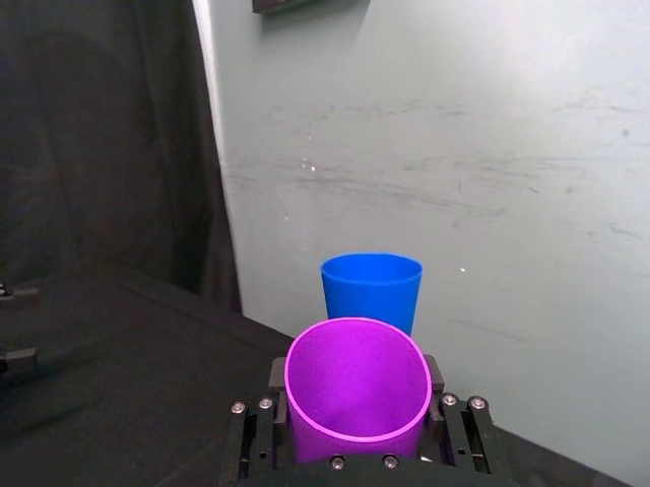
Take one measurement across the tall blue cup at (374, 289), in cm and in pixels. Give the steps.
Physical size ≈ 5.6 cm
Opposite edges: (322, 279), (416, 297)
Apparent size = √((416 − 322)² + (297 − 279)²) = 96 px
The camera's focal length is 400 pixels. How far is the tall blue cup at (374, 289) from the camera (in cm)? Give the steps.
Depth = focal length × physical size / apparent size = 400 × 5.6 / 96 = 23.3 cm
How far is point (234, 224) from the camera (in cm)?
103.2
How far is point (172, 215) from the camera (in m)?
0.916
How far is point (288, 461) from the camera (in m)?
0.305
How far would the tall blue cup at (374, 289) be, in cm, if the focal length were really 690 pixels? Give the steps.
Depth = focal length × physical size / apparent size = 690 × 5.6 / 96 = 40.2 cm
